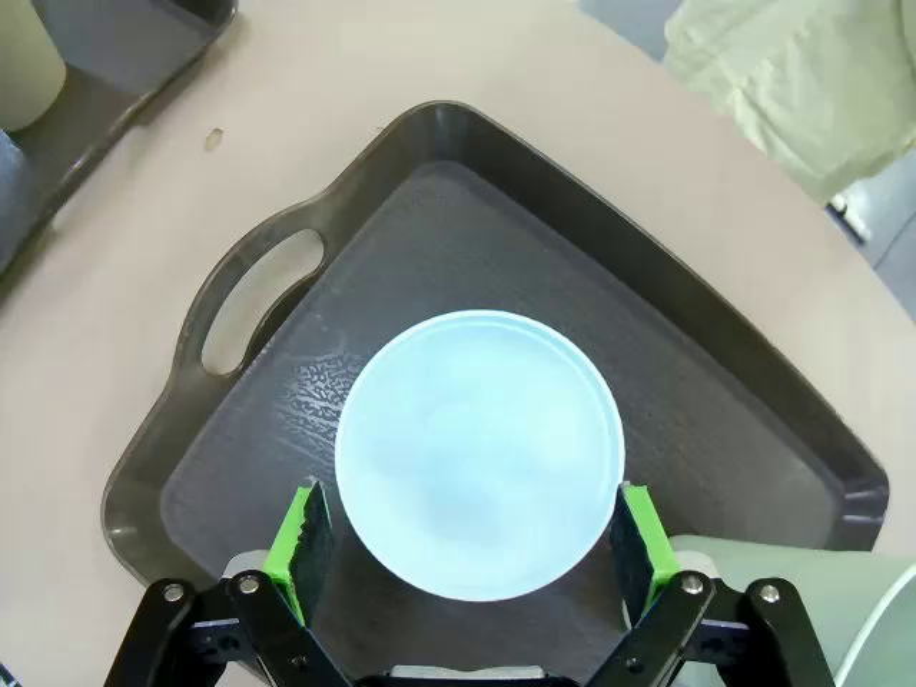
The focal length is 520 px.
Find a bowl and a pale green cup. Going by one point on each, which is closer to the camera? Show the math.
Bowl: at (481, 451), depth ~ 19.4 cm
Pale green cup: at (845, 584), depth ~ 11.6 cm
Depths: 11.6 < 19.4
Answer: pale green cup
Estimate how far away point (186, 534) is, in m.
0.218
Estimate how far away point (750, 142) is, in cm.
30.4
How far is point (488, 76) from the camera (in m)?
0.280
